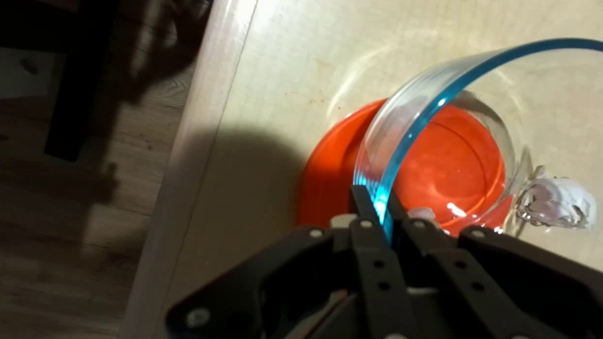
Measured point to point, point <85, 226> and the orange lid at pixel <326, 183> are 108.0 cm apart.
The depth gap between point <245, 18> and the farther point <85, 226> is 85.8 cm.
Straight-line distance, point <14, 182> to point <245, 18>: 111.3 cm.
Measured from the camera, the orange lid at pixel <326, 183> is 24.7 cm away.
